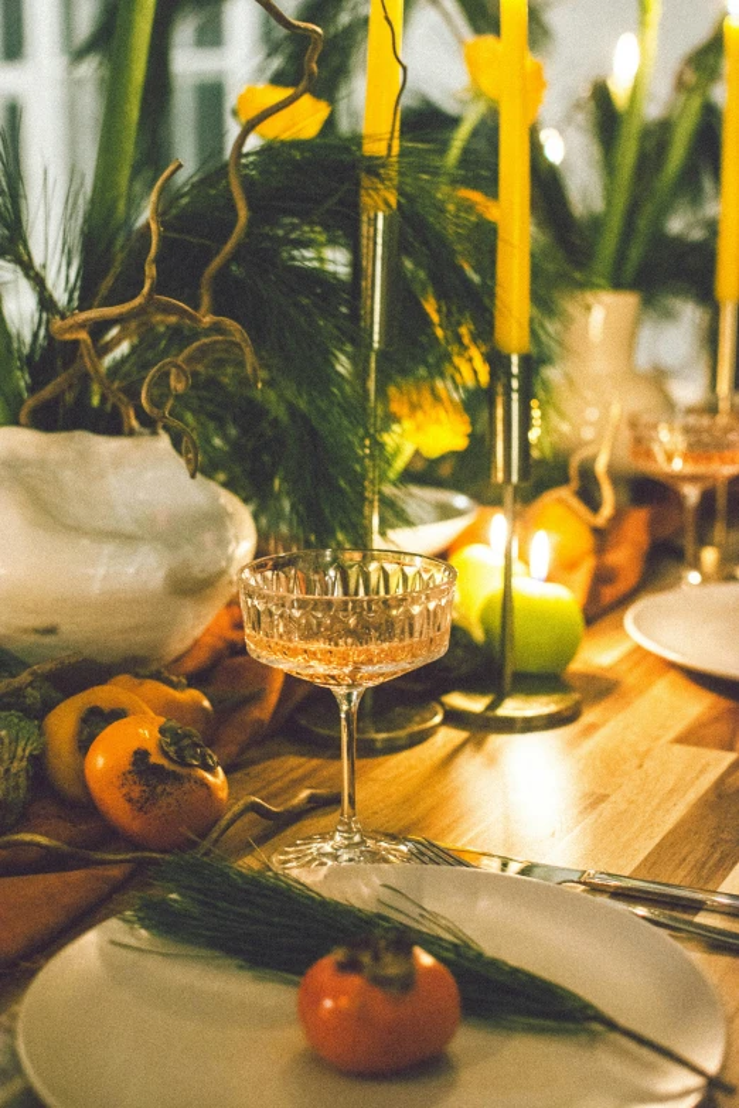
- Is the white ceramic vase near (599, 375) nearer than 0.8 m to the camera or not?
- no
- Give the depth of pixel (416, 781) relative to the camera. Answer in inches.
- 42.0 in
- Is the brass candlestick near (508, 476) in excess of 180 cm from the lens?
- no
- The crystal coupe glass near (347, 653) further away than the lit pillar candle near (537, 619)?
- no
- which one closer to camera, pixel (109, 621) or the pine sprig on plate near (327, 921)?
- the pine sprig on plate near (327, 921)
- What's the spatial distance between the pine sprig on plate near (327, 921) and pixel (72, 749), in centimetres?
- 20.6 cm
